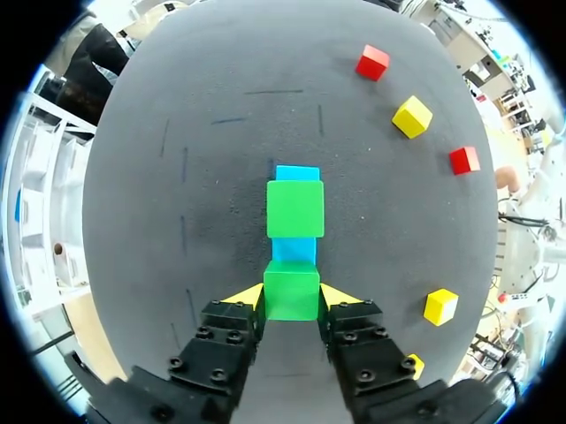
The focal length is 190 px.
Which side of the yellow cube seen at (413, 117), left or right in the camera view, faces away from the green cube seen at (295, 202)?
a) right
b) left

a) right

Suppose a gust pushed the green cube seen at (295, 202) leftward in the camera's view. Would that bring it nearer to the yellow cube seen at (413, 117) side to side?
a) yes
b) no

b) no

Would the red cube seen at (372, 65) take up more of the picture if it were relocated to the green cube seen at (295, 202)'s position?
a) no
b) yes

b) yes

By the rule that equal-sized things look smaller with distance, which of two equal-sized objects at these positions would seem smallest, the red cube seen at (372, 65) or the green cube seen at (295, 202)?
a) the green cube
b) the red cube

b) the red cube

